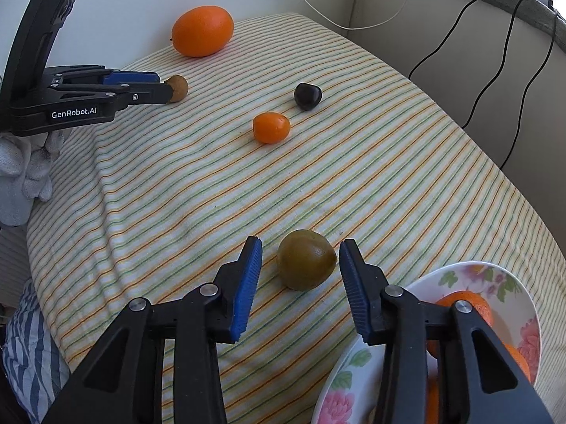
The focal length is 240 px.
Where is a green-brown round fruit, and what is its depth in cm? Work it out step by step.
Pixel: (306, 258)
Opposite edges: (282, 281), (325, 238)
Span in the image = sqrt((325 - 282)**2 + (281 - 238)**2) = 61 px
Actual span ~ 3.2 cm
Distance from the camera = focal length * actual span / span in the image = 240 * 3.2 / 61 = 12.6 cm
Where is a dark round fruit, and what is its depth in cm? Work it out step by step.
Pixel: (308, 95)
Opposite edges: (294, 92), (320, 101)
Span in the image = sqrt((320 - 294)**2 + (101 - 92)**2) = 28 px
Actual span ~ 2.3 cm
Distance from the camera = focal length * actual span / span in the image = 240 * 2.3 / 28 = 19.7 cm
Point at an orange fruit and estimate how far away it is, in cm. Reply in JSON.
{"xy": [203, 30], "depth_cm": 21.3}
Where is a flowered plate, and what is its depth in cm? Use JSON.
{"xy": [345, 381], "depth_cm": 8.2}
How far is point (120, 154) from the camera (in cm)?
16.6
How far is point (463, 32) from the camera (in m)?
0.244
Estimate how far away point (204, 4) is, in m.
0.250
